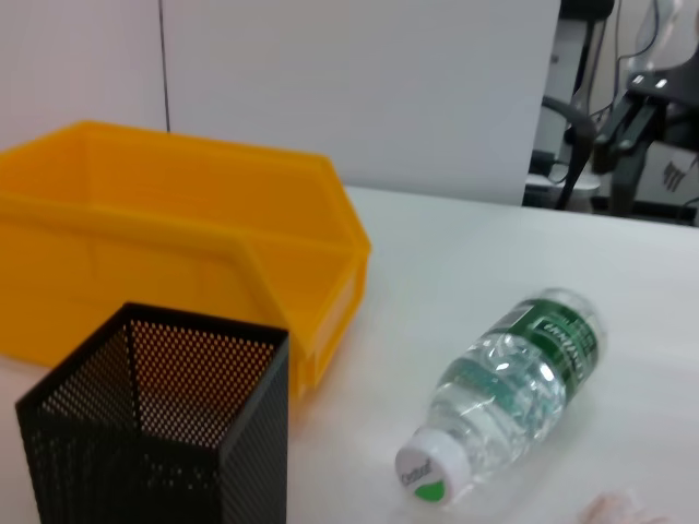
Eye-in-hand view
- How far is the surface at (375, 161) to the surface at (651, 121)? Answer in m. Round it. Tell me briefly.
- Best guess: 0.29 m.
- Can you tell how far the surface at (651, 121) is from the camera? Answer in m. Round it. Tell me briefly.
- About 0.53 m from the camera.
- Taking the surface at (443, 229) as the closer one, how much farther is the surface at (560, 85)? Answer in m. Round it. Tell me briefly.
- The surface at (560, 85) sits 1.68 m further back.
